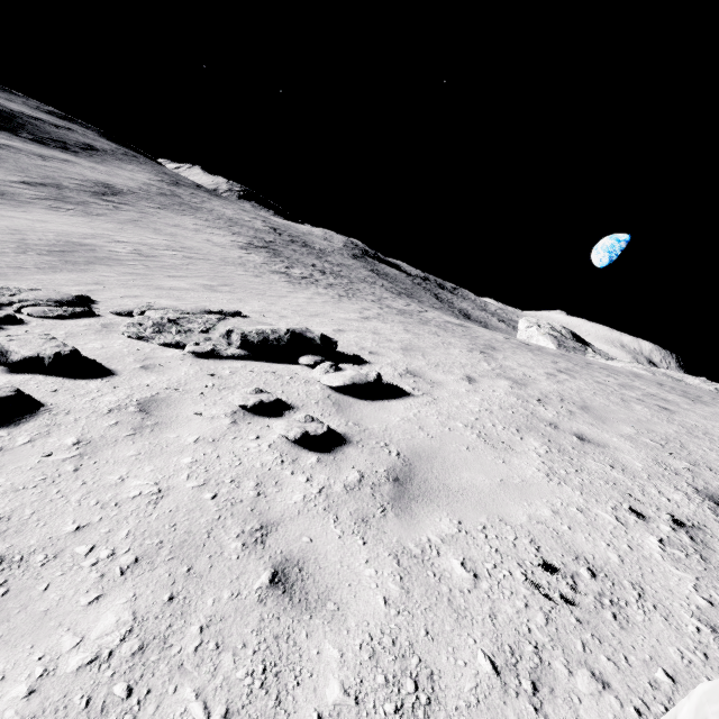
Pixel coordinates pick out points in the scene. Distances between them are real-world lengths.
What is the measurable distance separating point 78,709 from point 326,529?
140cm

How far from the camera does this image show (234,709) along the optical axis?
1.46 metres

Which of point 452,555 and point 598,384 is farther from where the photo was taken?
point 598,384

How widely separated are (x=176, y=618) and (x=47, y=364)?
161 inches

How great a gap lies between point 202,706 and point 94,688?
1.51 ft

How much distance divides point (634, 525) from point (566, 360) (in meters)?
11.7

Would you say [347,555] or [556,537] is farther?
[556,537]

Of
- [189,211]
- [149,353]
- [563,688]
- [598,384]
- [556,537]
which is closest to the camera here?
[563,688]

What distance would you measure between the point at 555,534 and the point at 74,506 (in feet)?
11.4

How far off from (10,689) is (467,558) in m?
2.33

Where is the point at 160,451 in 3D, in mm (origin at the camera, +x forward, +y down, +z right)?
(3160, 805, -1753)

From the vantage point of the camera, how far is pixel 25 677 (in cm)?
150

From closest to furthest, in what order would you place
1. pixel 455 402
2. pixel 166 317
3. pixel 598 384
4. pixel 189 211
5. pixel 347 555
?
pixel 347 555 < pixel 455 402 < pixel 166 317 < pixel 598 384 < pixel 189 211

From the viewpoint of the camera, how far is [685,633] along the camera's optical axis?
207 cm

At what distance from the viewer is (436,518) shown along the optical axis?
9.03 feet

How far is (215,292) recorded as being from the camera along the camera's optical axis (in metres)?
13.2

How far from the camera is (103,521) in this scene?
2.33 meters

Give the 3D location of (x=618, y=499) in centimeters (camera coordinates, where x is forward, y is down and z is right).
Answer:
(335, 130, 241)

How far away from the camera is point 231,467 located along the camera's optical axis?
305cm

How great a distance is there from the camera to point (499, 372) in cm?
777

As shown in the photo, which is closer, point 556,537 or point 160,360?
point 556,537

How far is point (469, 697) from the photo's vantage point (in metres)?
1.61

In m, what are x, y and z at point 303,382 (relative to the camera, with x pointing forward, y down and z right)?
(5.34, 0.34, -0.83)
